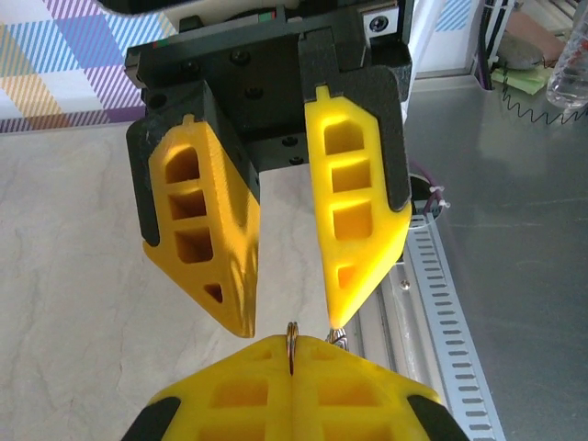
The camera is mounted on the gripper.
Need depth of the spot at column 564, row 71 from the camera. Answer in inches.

21.7 inches

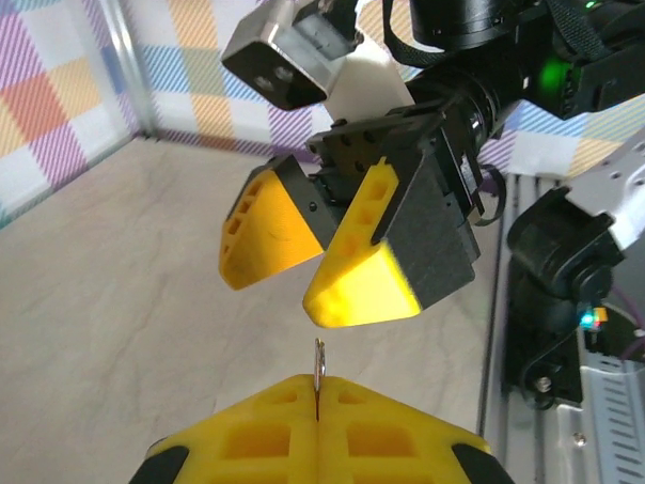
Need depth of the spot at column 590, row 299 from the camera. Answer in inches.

14.6 inches

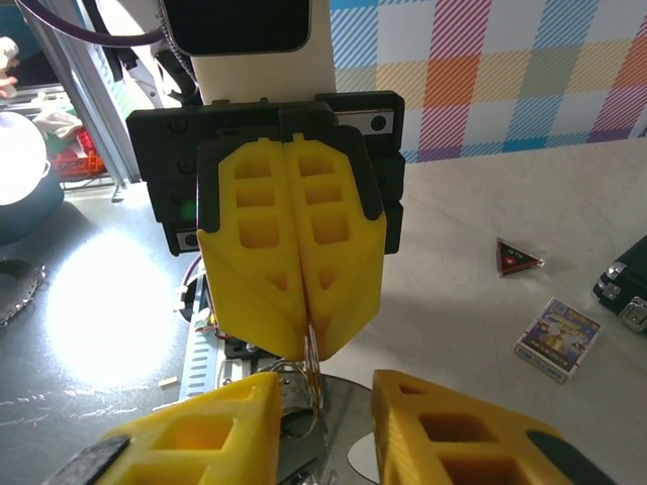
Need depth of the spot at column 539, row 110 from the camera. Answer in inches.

29.1 inches

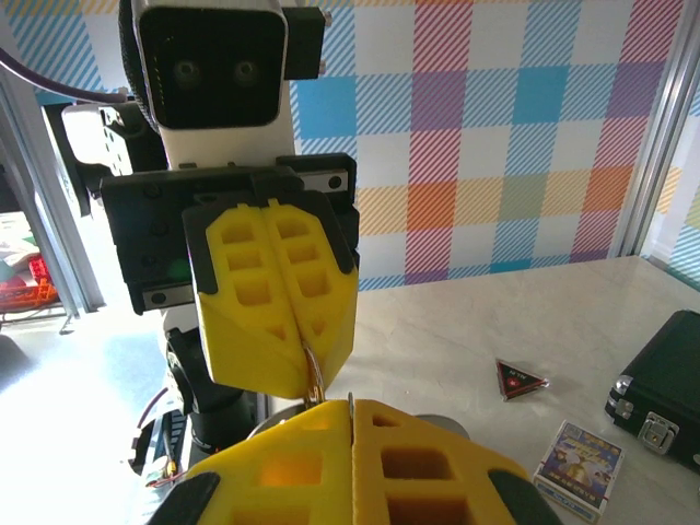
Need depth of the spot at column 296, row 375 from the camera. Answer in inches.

4.6 inches

